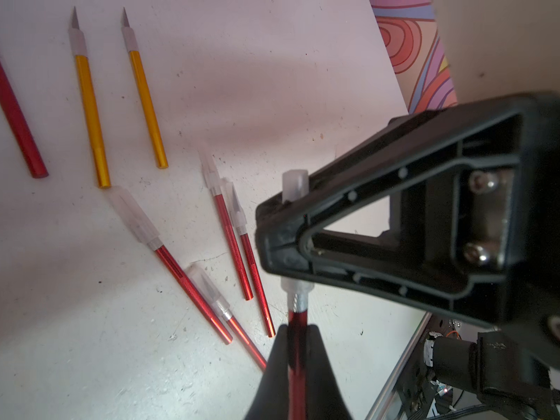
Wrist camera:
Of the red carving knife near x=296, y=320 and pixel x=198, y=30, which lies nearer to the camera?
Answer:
the red carving knife near x=296, y=320
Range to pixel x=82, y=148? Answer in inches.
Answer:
Its depth is about 6.9 inches.
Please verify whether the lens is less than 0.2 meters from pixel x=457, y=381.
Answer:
no
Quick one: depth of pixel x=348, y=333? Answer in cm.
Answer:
Approximately 28.2 centimeters.
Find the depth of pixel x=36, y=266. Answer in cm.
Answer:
Its depth is about 15.1 centimeters.
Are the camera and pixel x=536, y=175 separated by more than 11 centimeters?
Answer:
no
